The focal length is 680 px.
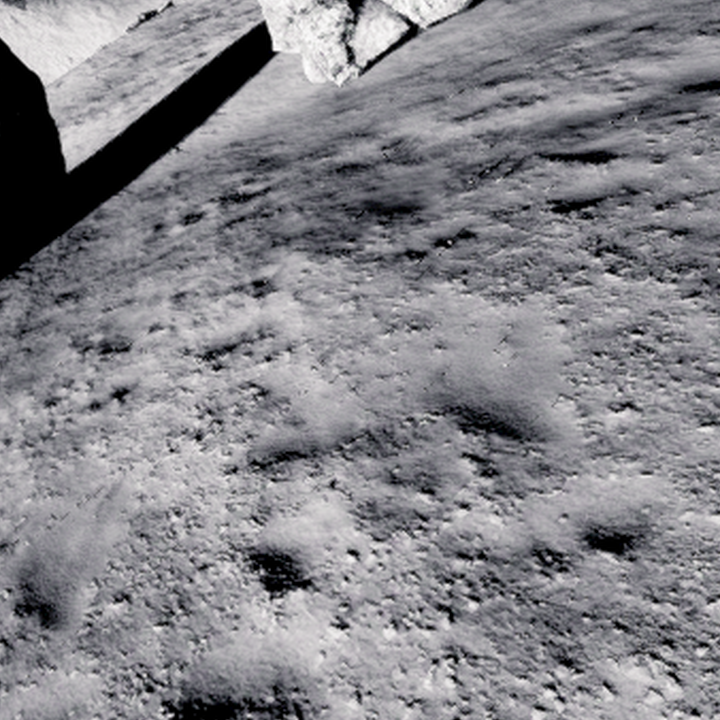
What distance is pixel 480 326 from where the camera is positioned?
617cm

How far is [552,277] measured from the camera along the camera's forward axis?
6.37 metres

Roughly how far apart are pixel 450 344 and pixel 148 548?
3.18m

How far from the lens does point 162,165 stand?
57.7 feet

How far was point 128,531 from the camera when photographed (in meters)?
6.04

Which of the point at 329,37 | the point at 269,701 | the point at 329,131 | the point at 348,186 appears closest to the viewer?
the point at 269,701

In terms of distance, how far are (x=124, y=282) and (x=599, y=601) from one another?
9.57 meters

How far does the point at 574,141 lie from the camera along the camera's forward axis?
8.41m

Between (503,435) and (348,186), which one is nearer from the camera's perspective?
(503,435)

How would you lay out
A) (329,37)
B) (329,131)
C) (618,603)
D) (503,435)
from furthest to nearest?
(329,37), (329,131), (503,435), (618,603)

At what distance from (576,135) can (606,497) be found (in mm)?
5649

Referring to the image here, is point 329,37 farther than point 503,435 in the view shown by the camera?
Yes

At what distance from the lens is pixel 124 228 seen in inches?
564

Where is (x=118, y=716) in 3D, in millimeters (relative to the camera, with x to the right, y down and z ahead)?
(-1641, 2424, 4506)

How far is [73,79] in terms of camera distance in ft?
137

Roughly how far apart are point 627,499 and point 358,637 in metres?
1.92

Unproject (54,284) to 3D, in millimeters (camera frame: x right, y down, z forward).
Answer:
(-5982, -1454, 13335)

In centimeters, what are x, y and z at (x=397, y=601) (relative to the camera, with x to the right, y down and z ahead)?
(24, 156, 432)

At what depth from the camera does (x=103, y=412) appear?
7.90 m

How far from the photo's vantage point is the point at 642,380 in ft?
16.6

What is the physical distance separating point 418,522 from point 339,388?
70.0 inches

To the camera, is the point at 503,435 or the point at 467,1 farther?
the point at 467,1

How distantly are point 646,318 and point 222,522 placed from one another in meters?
3.84
